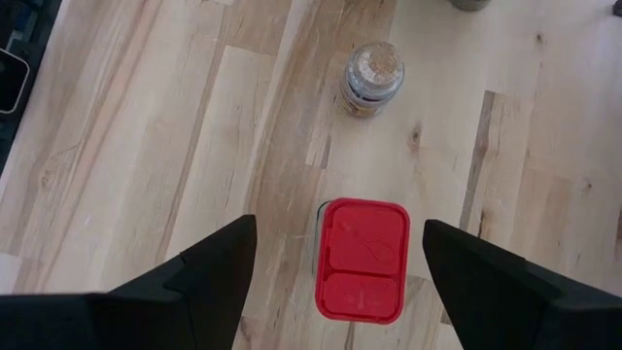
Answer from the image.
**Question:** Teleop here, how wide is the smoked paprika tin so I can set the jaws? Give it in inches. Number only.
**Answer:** 1.9

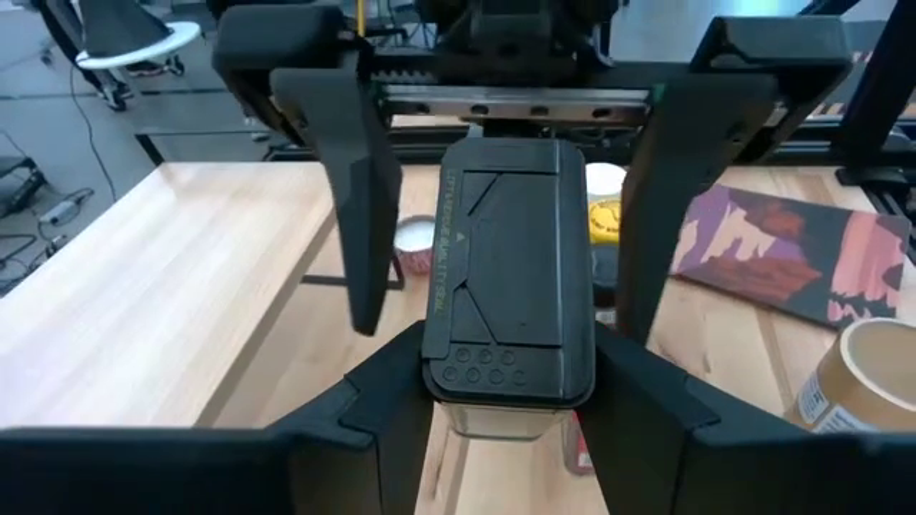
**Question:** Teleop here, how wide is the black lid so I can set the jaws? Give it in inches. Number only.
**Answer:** 1.2

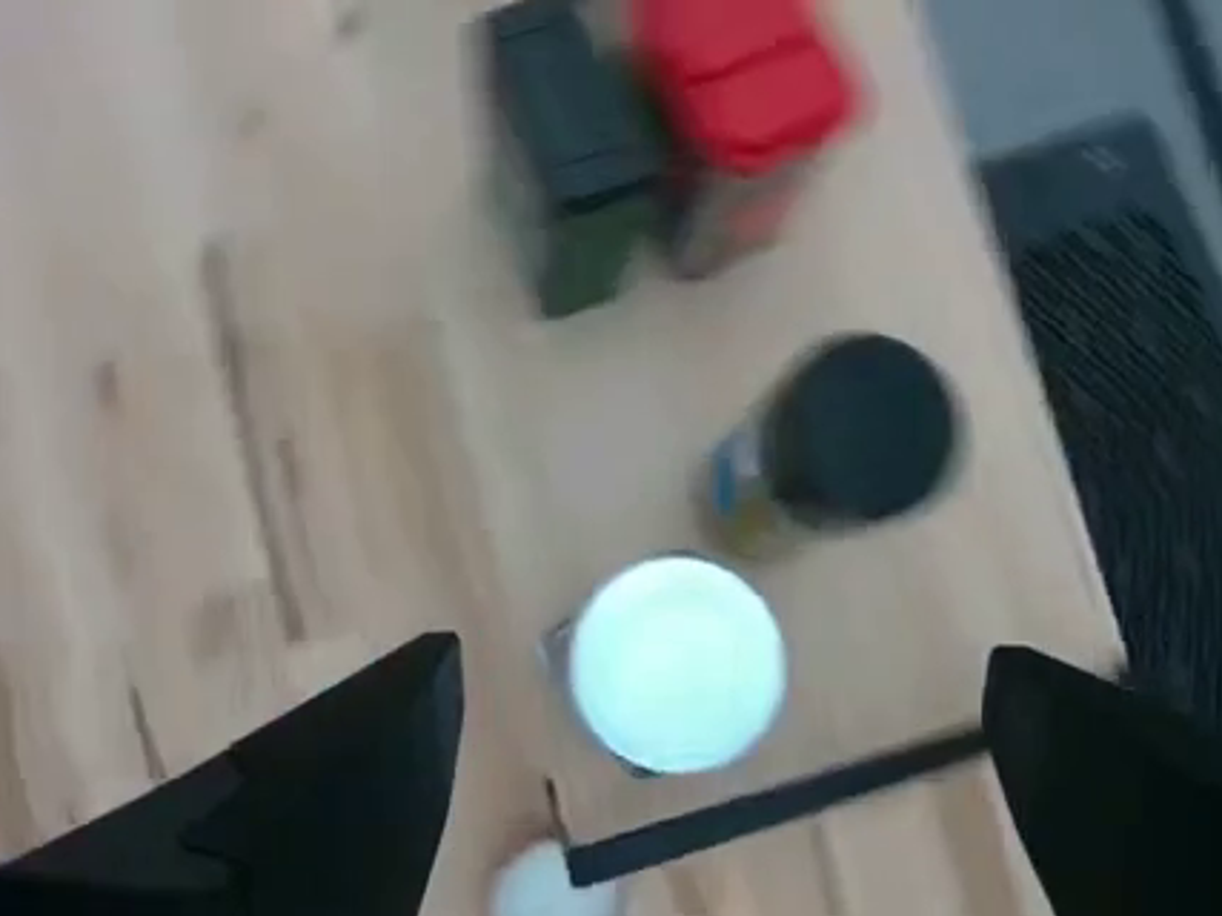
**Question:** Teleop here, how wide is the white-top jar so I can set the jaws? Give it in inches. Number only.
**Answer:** 1.8

